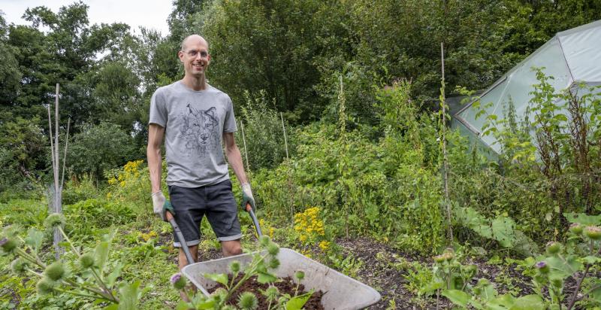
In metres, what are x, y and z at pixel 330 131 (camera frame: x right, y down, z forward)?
(0.52, -0.42, 7.14)

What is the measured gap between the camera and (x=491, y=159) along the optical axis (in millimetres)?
5469

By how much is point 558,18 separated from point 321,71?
979 centimetres

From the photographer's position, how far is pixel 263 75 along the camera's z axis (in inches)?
386

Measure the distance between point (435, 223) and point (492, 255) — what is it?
0.55 m

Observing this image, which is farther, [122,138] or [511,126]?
[122,138]

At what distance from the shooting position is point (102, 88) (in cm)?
1939

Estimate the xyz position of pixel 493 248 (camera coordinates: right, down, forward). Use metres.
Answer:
(1.55, 0.75, 3.27)

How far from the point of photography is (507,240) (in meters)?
3.00

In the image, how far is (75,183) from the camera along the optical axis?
1048 centimetres

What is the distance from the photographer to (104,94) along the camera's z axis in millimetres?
19578

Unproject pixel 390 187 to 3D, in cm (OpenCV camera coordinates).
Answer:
(85, 31, 385)

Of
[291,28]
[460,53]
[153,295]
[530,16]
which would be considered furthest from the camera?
[530,16]

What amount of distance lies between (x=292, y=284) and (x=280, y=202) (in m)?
2.86

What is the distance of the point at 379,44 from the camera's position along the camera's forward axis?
777 cm

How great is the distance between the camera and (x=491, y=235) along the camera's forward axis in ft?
10.1

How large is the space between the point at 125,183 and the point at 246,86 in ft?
14.3

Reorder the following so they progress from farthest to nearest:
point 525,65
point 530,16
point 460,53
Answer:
point 530,16, point 460,53, point 525,65

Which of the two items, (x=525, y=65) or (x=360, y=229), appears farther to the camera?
(x=525, y=65)

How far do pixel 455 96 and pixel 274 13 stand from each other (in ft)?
14.9

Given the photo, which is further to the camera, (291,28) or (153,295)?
(291,28)

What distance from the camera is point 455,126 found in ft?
22.5

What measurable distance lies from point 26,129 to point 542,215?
58.5 ft
